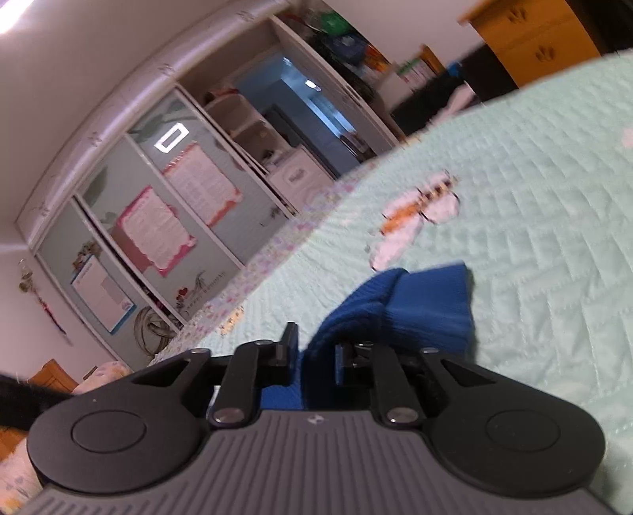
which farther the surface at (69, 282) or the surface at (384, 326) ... The surface at (69, 282)
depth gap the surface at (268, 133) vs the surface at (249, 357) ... 8.4 ft
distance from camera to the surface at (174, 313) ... 7.3 ft
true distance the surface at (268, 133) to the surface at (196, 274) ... 4.9 ft
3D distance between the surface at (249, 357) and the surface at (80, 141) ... 9.6 ft
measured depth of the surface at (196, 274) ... 7.3 ft
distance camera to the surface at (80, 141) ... 6.0 ft
